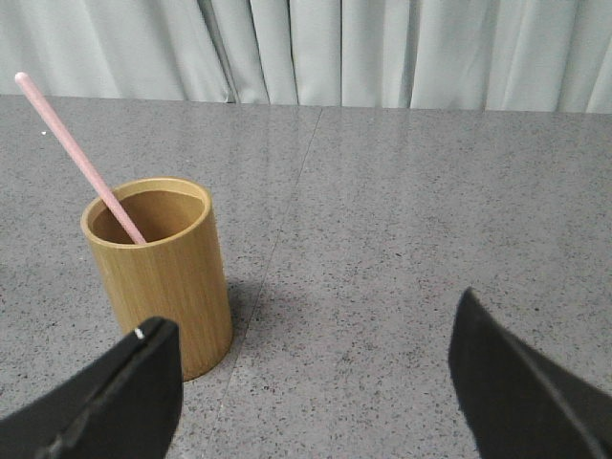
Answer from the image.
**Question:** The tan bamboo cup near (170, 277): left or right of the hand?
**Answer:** Left.

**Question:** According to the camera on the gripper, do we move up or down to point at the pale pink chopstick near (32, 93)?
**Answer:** Up.

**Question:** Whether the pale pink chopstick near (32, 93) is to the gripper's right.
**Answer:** No.

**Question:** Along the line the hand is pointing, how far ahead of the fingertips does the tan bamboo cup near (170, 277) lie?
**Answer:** 0.169 metres.

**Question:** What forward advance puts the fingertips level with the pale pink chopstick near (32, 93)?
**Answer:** 0.197 metres.

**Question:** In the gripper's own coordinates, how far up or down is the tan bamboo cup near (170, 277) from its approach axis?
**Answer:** Down: 0.070 metres.

